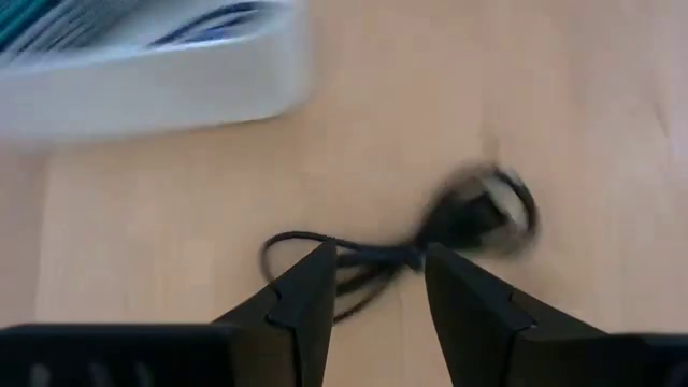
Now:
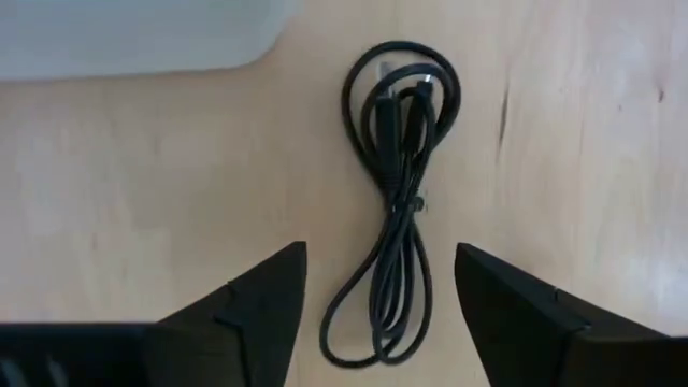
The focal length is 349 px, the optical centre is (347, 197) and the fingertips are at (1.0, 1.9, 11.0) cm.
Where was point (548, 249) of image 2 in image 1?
[571, 283]
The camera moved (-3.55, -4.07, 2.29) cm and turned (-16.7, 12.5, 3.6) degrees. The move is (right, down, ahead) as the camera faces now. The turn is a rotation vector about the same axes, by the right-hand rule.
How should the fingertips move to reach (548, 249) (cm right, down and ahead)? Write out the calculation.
Match in image 1: (571, 283)
Lens distortion: small
Corrected for the turn = (571, 283) rotated by (16.7, -12.5, -3.6) degrees = (473, 166)
Parallax in y = 166 - 249 = -83 px
Pixels from centre = 166 - 197 = -31 px
Depth = (focal length * move down - pixels from centre * move ahead) / parallax = (349 * (-4.07) - (-31) * 2.29) / (-83) = (-1420.43 - (-70.99)) / (-83) = -1349.44 / (-83) = 16.3 cm
Right of the camera = (x - centre x) * depth / focal length = (548 - 347) * 16.3 / 349 = 9.4 cm
Down from the camera = (y - centre y) * depth / focal length = (249 - 197) * 16.3 / 349 = 2.4 cm
From the fingertips = (right, down, depth) - fingertips = (9.4, 2.4, 16.3) - (1.0, 1.9, 11.0) = (8.4, 0.5, 5.3) cm
Between the fingers? no
